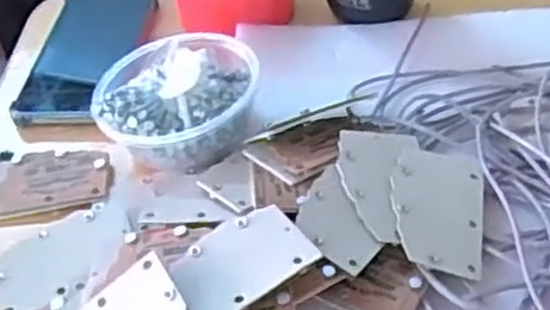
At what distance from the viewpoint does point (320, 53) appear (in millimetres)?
590

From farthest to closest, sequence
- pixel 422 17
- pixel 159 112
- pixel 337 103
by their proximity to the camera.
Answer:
pixel 422 17 → pixel 337 103 → pixel 159 112

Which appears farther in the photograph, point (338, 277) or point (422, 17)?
point (422, 17)

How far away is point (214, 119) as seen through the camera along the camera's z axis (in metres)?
0.488

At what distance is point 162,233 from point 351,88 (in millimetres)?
181

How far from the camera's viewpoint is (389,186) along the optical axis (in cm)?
44.6

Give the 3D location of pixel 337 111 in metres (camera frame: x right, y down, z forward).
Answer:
(0.044, -0.031, 0.530)

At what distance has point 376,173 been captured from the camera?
0.452 m

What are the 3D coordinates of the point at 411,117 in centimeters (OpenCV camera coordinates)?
(9.2, -2.5, 50.7)

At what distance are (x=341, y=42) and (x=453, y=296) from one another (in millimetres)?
255

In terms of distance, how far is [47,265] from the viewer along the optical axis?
0.465 meters

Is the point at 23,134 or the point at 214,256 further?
the point at 23,134

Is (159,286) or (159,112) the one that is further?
(159,112)

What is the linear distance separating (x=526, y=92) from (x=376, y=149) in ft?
0.417

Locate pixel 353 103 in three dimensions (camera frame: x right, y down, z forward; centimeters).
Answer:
(5.6, -3.7, 53.1)

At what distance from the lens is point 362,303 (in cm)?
41.2

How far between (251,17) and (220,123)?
15.4 centimetres

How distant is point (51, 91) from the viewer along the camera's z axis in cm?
57.9

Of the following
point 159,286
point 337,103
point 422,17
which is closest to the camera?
point 159,286

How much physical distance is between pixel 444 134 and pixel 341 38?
14.8cm

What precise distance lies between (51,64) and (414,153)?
0.296 meters

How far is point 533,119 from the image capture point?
1.611 ft

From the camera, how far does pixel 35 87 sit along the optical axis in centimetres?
57.5
